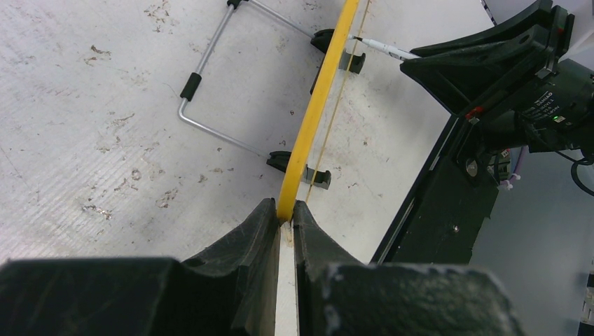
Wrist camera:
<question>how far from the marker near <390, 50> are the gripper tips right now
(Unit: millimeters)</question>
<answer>252</answer>
